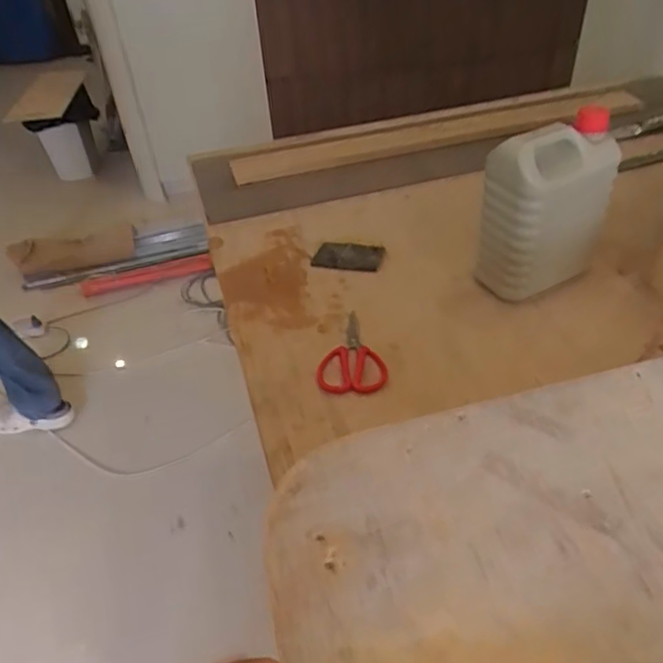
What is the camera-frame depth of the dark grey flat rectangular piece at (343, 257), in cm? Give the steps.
Edge pixels: (314, 254), (383, 260)
True size across the line of sight ≈ 11.3 cm
Apparent size = √((383 - 314)² + (260 - 254)²) = 69 px
Focal length ≈ 590 px
Depth = focal length × true size / apparent size = 590 × 11.3 / 69 = 96.6 cm
